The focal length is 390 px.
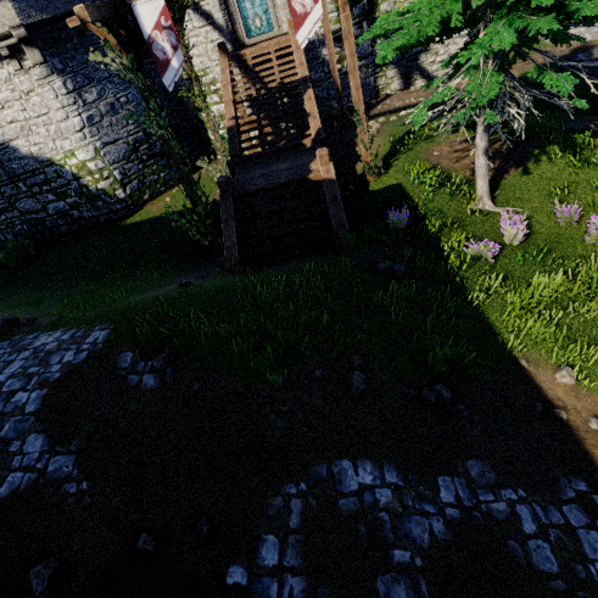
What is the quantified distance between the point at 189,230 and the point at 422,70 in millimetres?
16542

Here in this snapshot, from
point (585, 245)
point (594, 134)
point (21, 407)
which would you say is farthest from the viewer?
point (594, 134)

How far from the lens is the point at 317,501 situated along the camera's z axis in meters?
5.24

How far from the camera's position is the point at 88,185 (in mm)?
17842

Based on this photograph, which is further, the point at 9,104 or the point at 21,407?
the point at 9,104

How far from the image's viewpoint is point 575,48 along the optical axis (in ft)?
60.3

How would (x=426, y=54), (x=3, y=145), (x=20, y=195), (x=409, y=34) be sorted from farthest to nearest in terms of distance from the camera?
(x=426, y=54) → (x=20, y=195) → (x=3, y=145) → (x=409, y=34)

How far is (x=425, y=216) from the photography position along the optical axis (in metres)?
10.6

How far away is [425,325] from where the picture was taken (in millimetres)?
7329

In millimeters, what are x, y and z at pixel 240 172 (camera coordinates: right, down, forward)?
(-2008, -4321, 12738)

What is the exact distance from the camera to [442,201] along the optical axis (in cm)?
1102

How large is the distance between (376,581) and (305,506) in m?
1.08

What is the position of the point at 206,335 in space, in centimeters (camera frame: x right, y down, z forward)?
(-168, 62, 692)

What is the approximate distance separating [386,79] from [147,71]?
13.0m

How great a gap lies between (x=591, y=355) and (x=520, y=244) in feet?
11.1

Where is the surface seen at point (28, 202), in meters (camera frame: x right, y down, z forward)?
(-13.50, -4.84, 18.25)

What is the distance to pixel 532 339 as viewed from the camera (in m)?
7.24

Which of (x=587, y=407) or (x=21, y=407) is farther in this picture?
(x=587, y=407)

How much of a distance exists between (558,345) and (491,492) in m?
3.05

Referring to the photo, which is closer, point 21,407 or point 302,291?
point 21,407

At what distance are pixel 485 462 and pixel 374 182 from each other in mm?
8886

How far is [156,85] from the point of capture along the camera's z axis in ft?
65.4

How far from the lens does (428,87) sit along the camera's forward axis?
35.8ft
